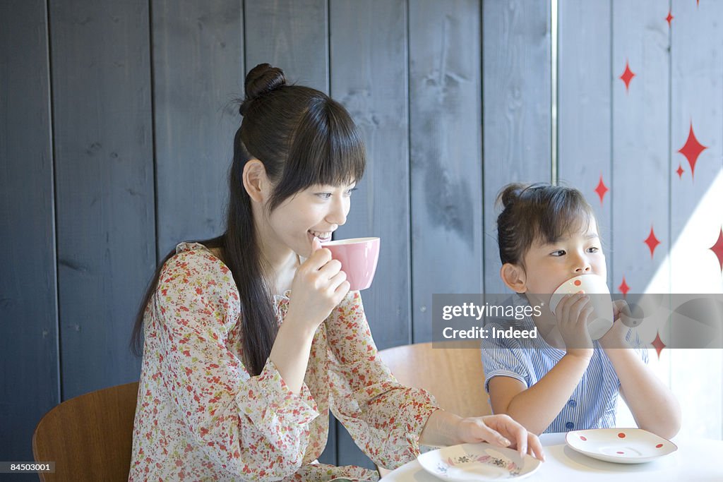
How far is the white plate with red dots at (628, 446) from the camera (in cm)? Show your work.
Endpoints: (568, 446), (677, 446)
True size ≈ 16.7 cm
Size in the image = 677 - 568 = 109 px
Focal length ≈ 690 px
Depth = focal length × true size / size in the image = 690 × 16.7 / 109 = 105.7 cm
